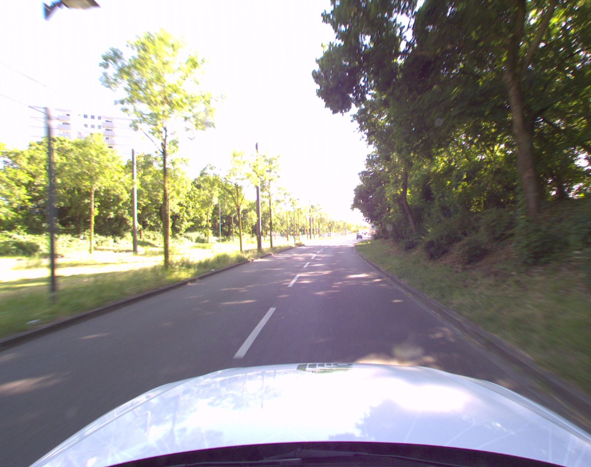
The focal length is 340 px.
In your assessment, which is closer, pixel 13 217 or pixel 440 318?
pixel 440 318

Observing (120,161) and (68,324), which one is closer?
(68,324)

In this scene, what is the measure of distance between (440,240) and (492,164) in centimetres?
569

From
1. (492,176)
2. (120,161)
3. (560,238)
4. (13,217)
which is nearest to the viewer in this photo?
(560,238)

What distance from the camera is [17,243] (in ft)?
96.4

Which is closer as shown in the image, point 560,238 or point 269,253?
point 560,238

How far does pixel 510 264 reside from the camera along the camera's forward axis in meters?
7.54

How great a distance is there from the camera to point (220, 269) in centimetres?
1470

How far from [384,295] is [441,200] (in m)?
13.7

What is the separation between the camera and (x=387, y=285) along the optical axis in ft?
32.9

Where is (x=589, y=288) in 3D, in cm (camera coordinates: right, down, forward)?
(456, 85, 497)

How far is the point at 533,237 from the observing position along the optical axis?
278 inches

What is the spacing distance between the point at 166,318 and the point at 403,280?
22.0 feet

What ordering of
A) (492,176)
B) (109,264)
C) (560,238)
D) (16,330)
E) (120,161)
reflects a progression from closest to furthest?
(16,330) → (560,238) → (492,176) → (109,264) → (120,161)

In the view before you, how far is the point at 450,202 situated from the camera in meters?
19.7

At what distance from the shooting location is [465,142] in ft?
28.6

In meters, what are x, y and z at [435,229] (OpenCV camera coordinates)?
(6.25, -0.20, 14.71)

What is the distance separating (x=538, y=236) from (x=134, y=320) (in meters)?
8.41

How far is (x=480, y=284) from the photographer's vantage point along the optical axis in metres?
7.23

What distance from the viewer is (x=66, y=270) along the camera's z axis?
1563 centimetres

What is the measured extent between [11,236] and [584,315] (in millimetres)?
37585

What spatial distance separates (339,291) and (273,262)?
34.3 ft

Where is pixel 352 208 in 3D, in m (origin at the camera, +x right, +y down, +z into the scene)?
(9.01, -3.82, 52.50)
